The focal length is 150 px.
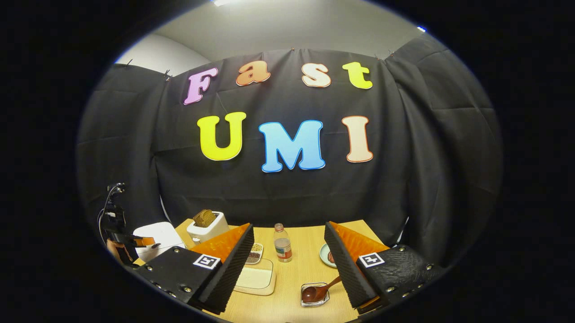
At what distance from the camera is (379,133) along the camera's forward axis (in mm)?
767

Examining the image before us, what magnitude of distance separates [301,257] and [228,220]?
569 mm

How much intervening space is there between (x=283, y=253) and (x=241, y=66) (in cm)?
122.6

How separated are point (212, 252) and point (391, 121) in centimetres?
104.9

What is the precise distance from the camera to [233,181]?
815mm

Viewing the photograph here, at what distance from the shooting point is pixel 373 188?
0.795 m

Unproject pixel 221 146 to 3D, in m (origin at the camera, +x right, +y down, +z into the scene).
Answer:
(-0.410, -0.121, 0.799)

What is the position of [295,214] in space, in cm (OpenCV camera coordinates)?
(3.5, 34.5, 82.7)

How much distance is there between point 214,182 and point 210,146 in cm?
26.0

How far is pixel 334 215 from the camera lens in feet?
2.693

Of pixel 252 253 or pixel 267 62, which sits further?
pixel 267 62

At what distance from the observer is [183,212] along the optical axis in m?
0.804

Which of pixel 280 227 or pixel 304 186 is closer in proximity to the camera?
pixel 280 227

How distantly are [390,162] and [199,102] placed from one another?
1.317 m

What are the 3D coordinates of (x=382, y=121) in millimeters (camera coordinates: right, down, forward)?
(595, -307, 759)

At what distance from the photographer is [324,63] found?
2.456 feet

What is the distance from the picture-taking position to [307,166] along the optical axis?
80.1 centimetres

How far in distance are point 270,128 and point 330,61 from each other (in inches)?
28.30

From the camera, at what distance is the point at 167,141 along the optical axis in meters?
0.741

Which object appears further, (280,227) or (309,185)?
(309,185)

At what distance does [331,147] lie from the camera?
0.789m
